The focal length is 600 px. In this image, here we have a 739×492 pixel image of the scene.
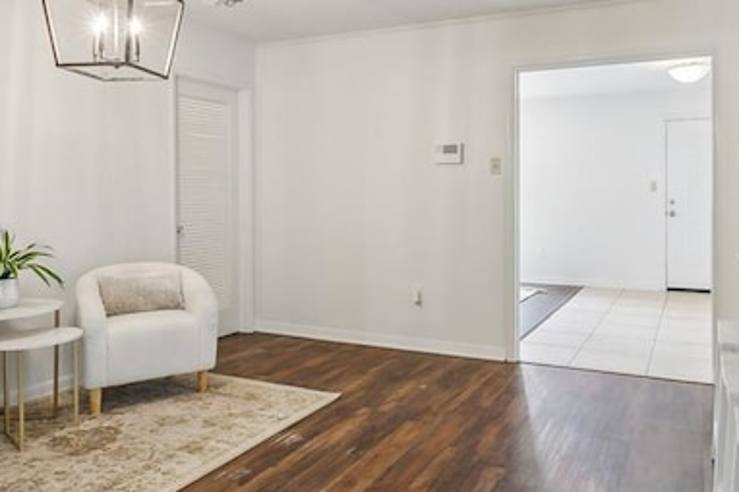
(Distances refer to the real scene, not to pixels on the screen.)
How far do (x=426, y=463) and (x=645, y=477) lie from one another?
94cm

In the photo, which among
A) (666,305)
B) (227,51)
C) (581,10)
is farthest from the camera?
(666,305)

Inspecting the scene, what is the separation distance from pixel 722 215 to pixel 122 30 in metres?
3.39

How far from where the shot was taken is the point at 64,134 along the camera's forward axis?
390 cm

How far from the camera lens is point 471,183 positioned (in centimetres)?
440

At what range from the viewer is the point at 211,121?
16.5 ft

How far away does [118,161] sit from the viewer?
420cm

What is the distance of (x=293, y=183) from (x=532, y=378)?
2.54 m

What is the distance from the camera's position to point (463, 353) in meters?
4.51

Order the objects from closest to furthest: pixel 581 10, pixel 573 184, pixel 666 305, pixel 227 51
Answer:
1. pixel 581 10
2. pixel 227 51
3. pixel 666 305
4. pixel 573 184

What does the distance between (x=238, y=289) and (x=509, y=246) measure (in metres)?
2.41

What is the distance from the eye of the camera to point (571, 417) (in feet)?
10.7

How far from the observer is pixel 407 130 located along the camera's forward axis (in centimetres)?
462

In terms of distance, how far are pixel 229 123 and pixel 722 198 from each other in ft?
12.5

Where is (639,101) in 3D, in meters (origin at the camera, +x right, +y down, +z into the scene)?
(3.26, -1.74, 6.90)

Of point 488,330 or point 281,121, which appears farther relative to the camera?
point 281,121

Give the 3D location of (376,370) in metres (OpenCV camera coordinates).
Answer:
(0.06, 0.84, 4.22)

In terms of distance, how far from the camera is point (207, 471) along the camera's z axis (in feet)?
9.16

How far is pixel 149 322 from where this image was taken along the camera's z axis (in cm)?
361

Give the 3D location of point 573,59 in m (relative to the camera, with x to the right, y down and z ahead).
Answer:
(1.41, -1.28, 3.95)

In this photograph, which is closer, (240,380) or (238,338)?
(240,380)

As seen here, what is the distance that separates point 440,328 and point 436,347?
150 millimetres

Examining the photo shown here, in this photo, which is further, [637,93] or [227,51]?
[637,93]
